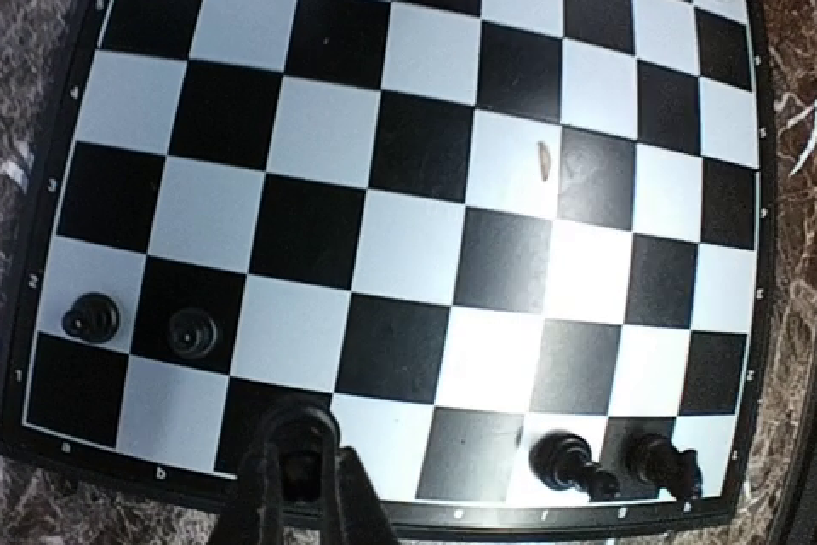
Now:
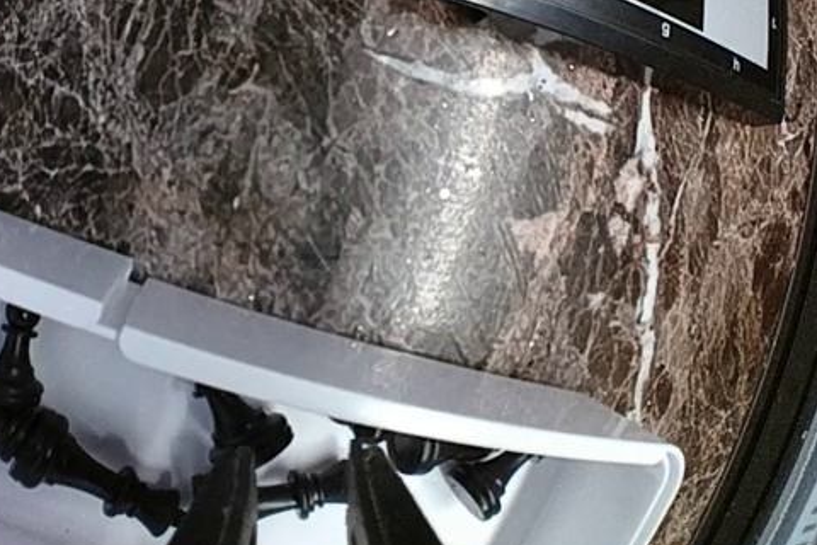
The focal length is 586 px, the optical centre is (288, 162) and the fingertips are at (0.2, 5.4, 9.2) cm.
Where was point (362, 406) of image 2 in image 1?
out of view
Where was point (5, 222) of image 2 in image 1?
out of view
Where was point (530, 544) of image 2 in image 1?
out of view
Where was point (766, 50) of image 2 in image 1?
[723, 479]
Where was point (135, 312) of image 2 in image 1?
out of view
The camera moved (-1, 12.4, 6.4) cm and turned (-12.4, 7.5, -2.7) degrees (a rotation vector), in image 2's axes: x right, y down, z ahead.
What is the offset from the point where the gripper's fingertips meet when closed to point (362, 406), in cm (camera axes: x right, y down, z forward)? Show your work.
Match in image 1: out of view, so can't triangulate
Estimated depth ~ 9.2 cm
Right of the camera ~ 1.2 cm
Down from the camera ~ 4.1 cm
Offset = (right, down, depth) - fingertips = (1.2, 4.1, 9.2) - (0.2, 5.4, 9.2) = (1.0, -1.3, 0.0) cm
Is that point where the fingertips would close? maybe
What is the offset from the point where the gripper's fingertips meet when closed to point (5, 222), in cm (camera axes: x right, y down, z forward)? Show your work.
Match in image 1: out of view, so can't triangulate
Estimated depth ~ 11.5 cm
Right of the camera ~ -6.0 cm
Down from the camera ~ 1.3 cm
Offset = (right, down, depth) - fingertips = (-6.0, 1.3, 11.5) - (0.2, 5.4, 9.2) = (-6.2, -4.1, 2.3) cm
Is that point where the fingertips would close? no
